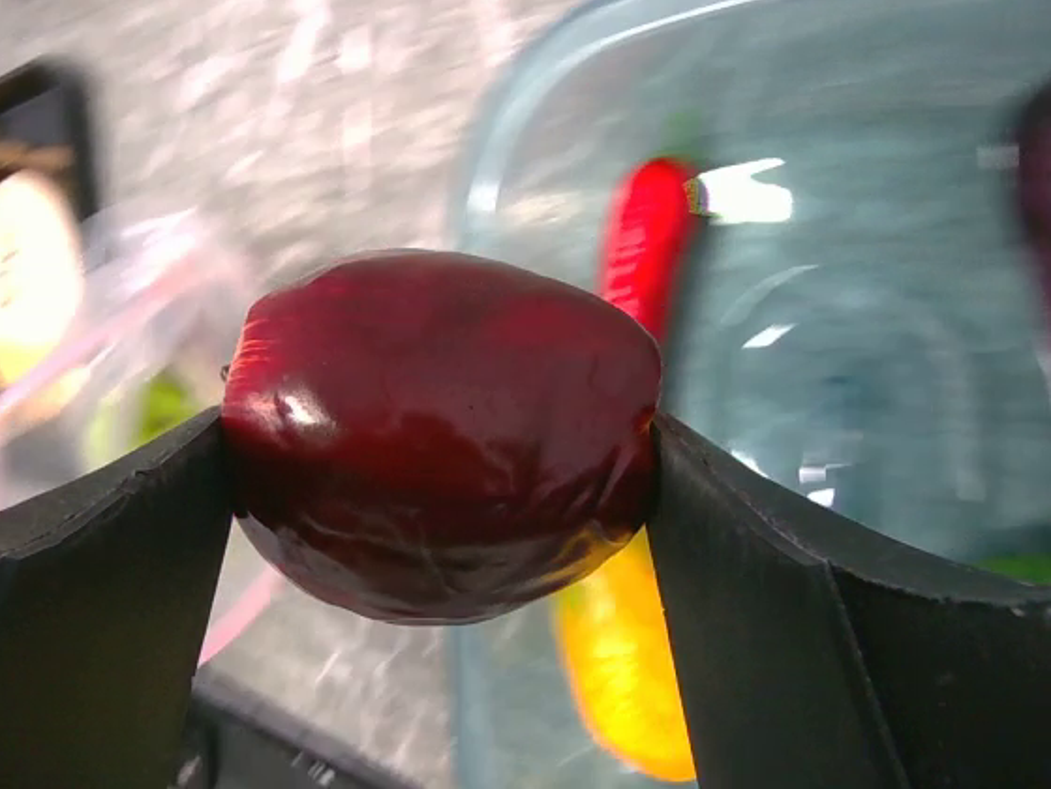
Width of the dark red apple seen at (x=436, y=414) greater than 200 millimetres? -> No.
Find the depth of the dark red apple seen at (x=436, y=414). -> Approximately 114 millimetres.
